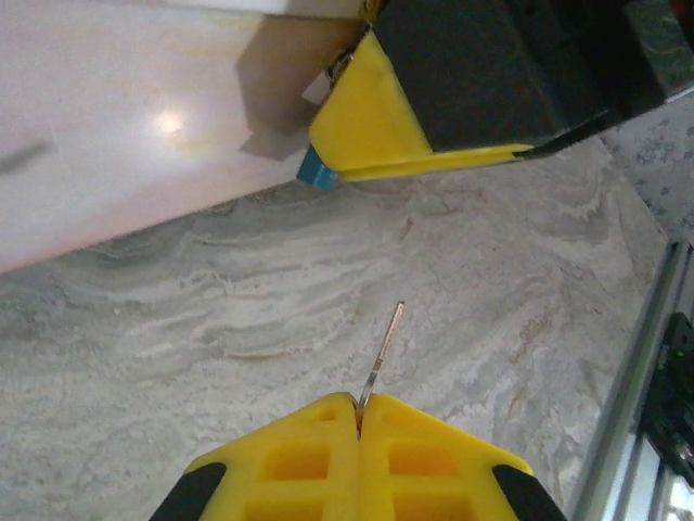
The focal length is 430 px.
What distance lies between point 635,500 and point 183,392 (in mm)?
322

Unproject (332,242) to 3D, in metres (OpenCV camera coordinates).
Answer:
(-0.011, -0.010, 0.241)

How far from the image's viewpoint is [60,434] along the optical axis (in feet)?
0.459

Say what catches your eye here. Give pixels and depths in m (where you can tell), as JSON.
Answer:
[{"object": "padlock", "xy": [316, 170], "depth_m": 0.138}, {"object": "box", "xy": [129, 130]}, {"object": "key", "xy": [386, 345]}]

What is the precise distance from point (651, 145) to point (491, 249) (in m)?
0.461

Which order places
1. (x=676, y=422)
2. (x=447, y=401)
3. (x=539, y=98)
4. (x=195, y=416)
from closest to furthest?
(x=539, y=98)
(x=195, y=416)
(x=447, y=401)
(x=676, y=422)

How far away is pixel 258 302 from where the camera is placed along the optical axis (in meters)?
0.200

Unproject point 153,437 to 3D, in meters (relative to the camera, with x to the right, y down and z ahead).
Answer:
(-0.073, 0.065, 0.154)

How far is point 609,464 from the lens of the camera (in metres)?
0.301

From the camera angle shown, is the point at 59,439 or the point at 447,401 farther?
the point at 447,401

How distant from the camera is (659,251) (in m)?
0.541

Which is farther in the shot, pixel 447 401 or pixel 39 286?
pixel 447 401

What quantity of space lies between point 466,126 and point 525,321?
24.1 cm

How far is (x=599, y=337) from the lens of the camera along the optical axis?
363 mm

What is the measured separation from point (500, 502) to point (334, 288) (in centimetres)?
17.6

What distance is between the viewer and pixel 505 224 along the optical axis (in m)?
0.354

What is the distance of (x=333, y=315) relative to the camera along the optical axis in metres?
0.221

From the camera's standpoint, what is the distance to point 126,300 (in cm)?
16.8
